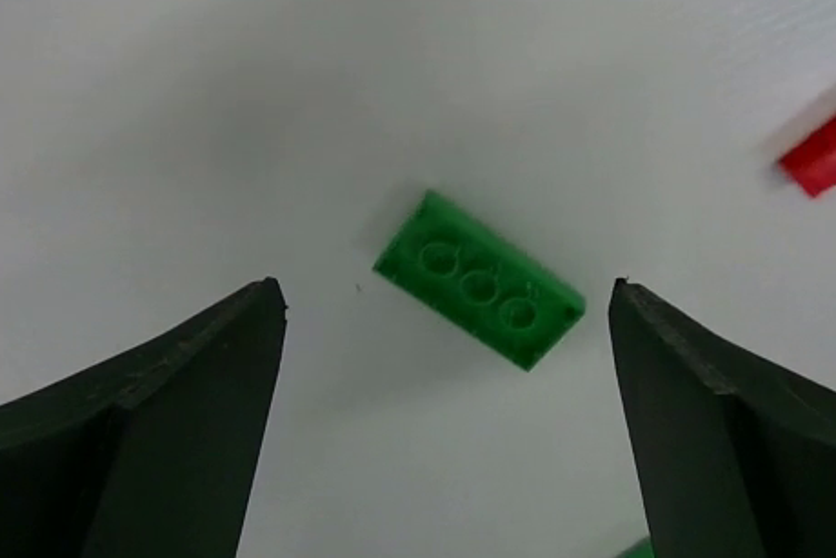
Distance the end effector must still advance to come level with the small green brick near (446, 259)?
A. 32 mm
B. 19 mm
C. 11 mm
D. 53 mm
D.
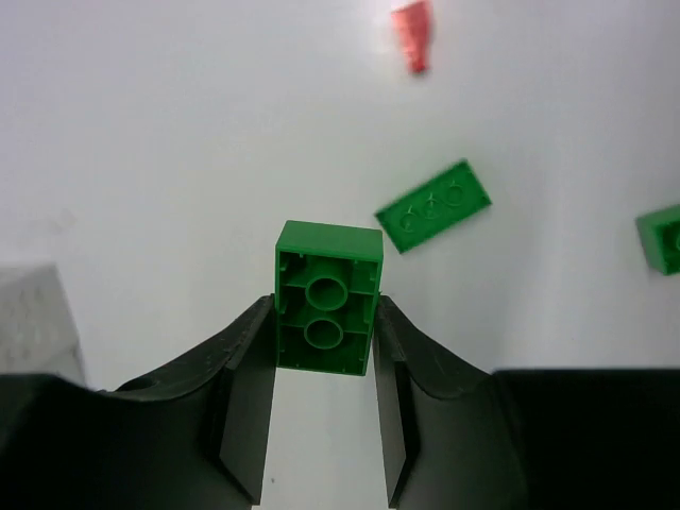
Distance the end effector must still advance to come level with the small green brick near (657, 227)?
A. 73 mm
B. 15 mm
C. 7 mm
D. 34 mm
A.
